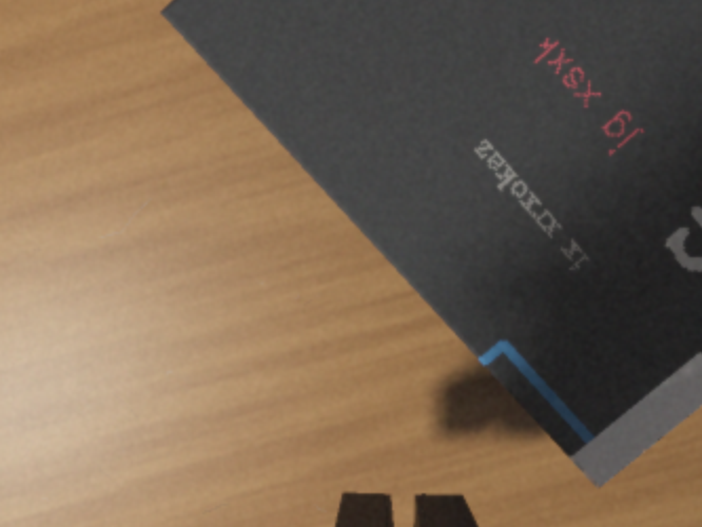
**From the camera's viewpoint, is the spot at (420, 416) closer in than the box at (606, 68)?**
No.

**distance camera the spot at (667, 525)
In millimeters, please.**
156mm.

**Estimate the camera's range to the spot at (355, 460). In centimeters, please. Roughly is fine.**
15cm.

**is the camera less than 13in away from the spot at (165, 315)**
Yes.

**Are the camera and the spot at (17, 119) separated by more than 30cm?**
No.

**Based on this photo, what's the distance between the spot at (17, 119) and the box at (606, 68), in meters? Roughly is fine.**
0.12m.

